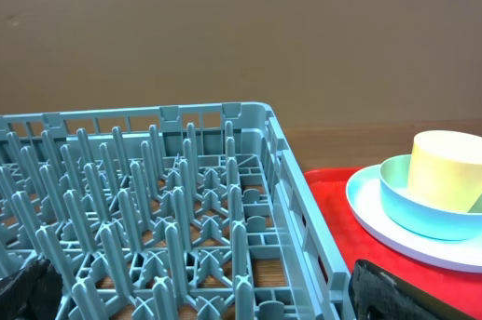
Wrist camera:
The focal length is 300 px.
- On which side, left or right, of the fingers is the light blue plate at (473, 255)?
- Right.
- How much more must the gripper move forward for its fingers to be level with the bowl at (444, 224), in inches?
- 6.8 in.
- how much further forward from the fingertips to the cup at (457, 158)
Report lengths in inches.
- 7.7 in.
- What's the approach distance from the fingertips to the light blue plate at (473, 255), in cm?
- 15.7 cm.
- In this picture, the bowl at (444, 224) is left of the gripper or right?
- Right.
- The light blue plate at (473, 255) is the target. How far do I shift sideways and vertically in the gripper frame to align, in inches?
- 10.4 in right, 5.3 in down.
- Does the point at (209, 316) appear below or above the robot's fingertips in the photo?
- Below.
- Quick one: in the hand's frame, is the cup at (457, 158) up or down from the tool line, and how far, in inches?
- 1.9 in down.
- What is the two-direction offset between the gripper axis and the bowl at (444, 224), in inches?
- 9.3 in right, 4.3 in down.
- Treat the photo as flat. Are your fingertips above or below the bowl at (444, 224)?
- Below.
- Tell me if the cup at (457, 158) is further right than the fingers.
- Yes.
